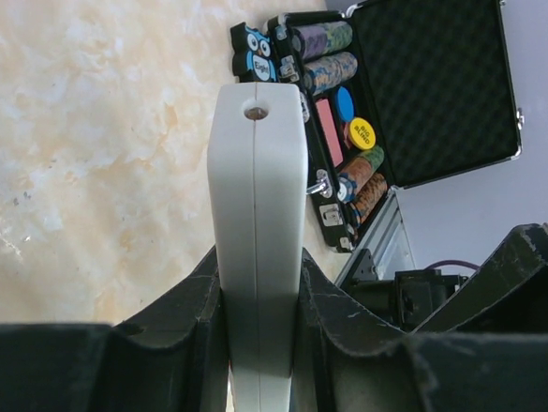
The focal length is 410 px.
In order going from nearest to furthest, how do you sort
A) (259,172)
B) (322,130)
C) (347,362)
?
1. (347,362)
2. (259,172)
3. (322,130)

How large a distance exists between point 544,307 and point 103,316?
24.5cm

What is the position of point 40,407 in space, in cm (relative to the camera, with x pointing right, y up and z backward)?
(-1.7, -1.5, -2.9)

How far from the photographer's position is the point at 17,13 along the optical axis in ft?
0.78

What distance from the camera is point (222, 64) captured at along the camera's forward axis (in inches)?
15.81

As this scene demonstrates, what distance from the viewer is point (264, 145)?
78 millimetres

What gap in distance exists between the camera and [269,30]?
450mm

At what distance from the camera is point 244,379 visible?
117 millimetres

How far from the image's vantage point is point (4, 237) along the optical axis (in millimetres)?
217

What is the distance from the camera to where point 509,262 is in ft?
0.57

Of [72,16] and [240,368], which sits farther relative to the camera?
[72,16]

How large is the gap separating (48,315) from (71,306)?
0.01 m

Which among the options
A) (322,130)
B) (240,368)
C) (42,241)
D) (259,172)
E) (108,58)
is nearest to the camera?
(259,172)

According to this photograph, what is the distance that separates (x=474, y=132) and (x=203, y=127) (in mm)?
480

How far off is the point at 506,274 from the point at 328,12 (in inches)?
18.67

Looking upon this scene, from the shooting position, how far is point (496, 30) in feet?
1.95

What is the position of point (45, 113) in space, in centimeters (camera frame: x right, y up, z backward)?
(-14.2, 5.8, -24.4)

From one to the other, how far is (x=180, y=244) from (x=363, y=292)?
0.30 m

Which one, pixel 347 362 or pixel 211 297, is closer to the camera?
pixel 347 362

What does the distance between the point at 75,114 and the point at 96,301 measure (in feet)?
0.41

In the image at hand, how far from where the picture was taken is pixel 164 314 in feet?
0.27

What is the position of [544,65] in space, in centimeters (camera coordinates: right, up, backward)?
(40.2, 20.9, -60.8)

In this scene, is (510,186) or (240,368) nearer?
(240,368)
